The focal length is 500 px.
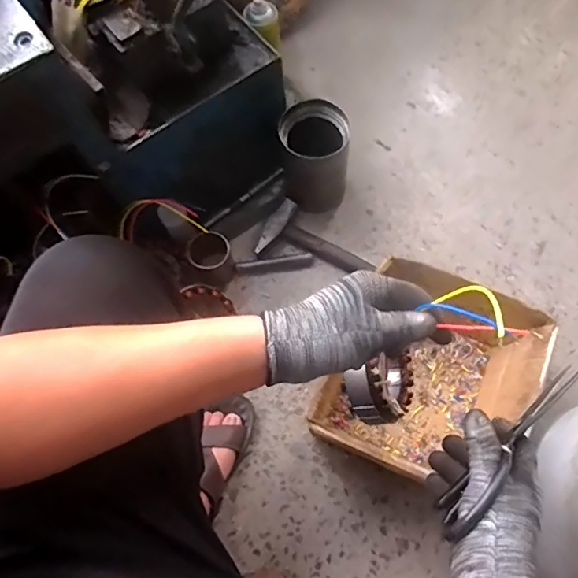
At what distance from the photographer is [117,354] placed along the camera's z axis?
36.1 centimetres

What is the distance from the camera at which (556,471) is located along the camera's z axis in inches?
22.81

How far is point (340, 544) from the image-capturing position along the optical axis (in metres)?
0.755

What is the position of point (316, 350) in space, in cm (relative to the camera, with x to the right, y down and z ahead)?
(2.1, 4.7, 36.7)

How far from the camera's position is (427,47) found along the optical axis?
1089mm

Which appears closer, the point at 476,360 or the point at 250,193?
the point at 476,360

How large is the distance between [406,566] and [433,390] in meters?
0.280

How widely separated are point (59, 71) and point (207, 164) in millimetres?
312

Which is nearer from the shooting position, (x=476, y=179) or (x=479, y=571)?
(x=479, y=571)

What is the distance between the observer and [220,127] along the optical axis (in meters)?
0.823

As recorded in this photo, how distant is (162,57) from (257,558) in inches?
29.07

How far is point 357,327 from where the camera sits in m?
0.371

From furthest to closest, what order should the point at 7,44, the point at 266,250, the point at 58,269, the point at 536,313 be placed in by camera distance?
the point at 266,250 → the point at 536,313 → the point at 7,44 → the point at 58,269

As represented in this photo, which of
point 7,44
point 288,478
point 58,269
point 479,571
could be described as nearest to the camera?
point 479,571

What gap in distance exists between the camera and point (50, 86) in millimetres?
584

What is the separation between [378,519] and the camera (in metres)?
0.767

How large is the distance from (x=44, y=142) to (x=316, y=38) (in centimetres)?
70.3

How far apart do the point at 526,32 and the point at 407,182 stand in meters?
0.518

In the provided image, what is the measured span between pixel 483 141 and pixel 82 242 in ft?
2.800

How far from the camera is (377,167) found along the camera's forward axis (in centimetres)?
100.6

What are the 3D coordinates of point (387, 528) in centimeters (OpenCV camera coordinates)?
(15.7, 38.2, 76.0)

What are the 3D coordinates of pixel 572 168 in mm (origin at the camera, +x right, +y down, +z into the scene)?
(592, -250, 1008)
